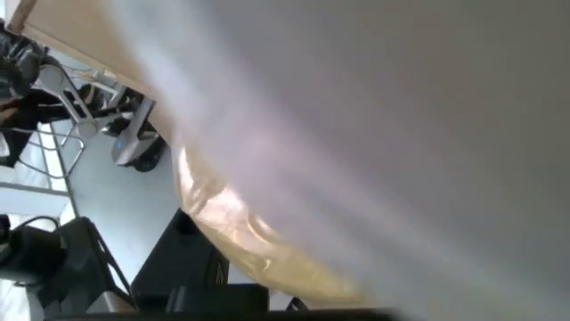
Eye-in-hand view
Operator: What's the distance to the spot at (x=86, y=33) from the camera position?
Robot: 52.9 cm
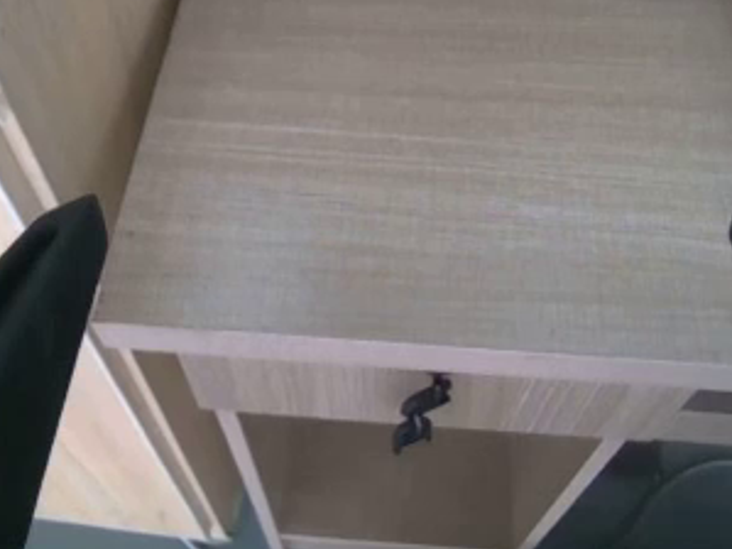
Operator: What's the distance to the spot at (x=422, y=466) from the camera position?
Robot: 92.0 cm
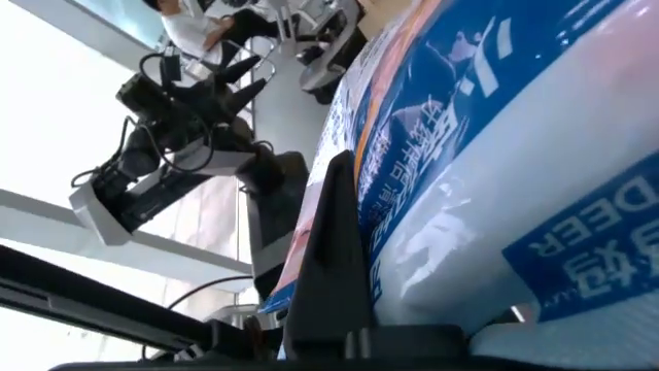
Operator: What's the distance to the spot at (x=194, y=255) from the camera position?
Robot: 188.5 cm
